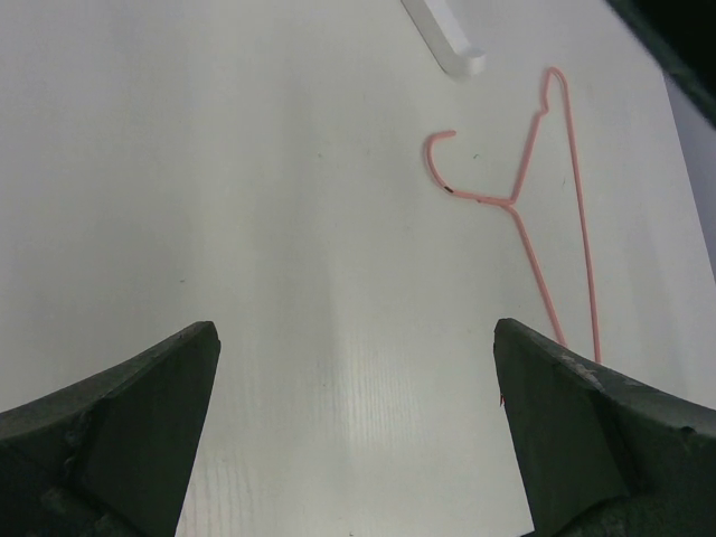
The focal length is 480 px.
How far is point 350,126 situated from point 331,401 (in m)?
0.190

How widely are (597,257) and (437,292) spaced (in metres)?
0.250

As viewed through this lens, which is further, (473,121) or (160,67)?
(473,121)

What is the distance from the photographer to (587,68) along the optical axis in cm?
60.8

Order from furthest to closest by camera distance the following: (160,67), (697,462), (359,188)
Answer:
1. (359,188)
2. (160,67)
3. (697,462)

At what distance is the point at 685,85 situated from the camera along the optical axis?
7.8 centimetres

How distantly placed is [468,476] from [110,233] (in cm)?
27.4

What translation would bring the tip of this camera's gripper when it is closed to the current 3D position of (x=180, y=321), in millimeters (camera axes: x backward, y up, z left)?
(-98, -8, 90)

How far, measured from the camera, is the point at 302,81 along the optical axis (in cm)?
33.1

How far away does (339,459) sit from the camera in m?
0.281

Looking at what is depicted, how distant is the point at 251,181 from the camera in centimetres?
28.9

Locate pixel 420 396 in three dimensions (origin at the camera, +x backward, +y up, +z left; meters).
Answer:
(-0.326, -0.087, -0.042)

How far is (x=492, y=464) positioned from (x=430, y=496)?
0.066m

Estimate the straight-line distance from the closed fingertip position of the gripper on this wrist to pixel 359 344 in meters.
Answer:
0.161

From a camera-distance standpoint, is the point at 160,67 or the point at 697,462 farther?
the point at 160,67

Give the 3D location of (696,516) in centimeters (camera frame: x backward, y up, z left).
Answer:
(-6.1, -3.2, -4.4)

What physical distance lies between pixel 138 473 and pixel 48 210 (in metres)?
0.177

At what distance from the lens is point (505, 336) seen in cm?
13.8

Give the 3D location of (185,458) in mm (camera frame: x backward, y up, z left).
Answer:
(-120, -47, 43)

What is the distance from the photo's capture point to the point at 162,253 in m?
0.249

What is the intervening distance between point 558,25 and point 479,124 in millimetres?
264

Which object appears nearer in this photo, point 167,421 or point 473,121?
point 167,421

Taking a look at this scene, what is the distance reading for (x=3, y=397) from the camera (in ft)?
0.651

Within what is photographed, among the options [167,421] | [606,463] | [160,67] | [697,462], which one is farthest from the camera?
[160,67]

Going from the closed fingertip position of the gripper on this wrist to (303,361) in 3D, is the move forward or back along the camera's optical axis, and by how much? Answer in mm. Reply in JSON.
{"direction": "forward", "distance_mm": 132}

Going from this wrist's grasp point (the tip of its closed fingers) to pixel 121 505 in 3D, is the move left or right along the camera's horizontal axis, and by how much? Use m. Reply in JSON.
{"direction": "left", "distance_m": 0.043}

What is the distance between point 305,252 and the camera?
30.0 centimetres
